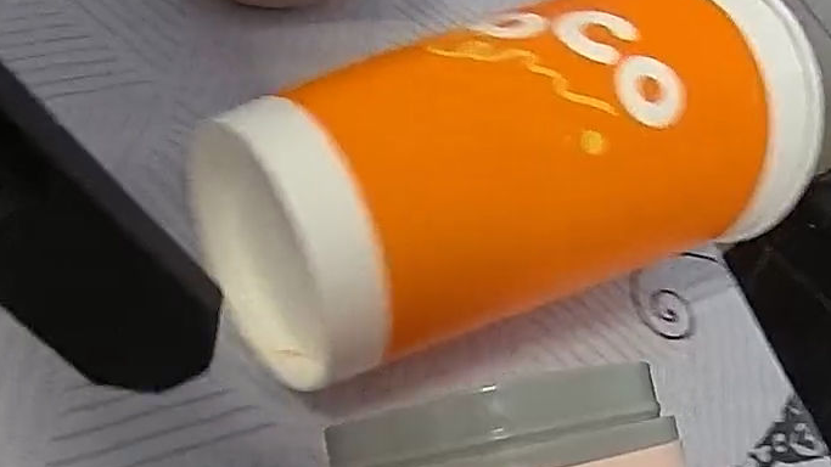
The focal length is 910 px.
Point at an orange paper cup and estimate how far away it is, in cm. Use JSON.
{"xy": [454, 181], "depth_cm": 17.2}
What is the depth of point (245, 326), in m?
0.199
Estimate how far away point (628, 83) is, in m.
0.190
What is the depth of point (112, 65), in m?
0.216
